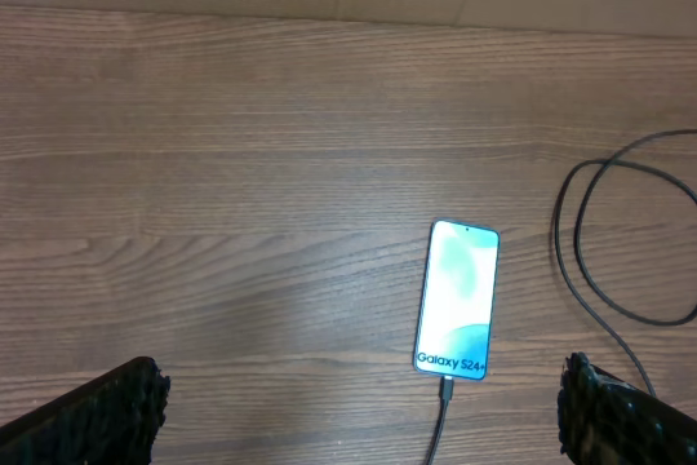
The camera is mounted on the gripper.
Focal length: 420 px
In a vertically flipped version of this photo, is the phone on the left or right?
right
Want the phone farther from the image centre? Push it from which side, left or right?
left
